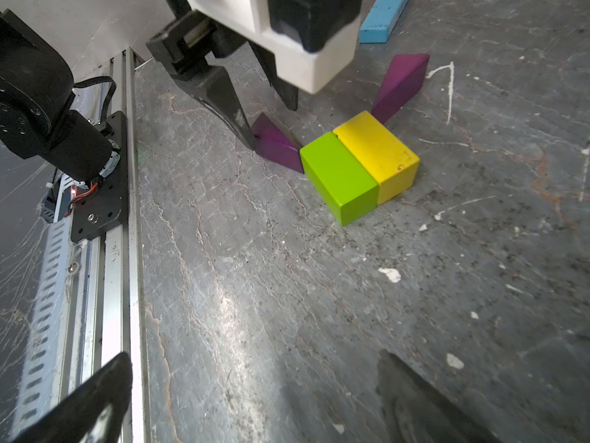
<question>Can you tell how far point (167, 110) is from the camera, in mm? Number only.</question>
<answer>326</answer>
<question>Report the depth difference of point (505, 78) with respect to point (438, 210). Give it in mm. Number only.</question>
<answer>37</answer>
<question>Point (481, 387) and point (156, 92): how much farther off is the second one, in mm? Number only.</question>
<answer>213</answer>
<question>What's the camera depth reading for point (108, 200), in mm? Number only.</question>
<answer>255</answer>
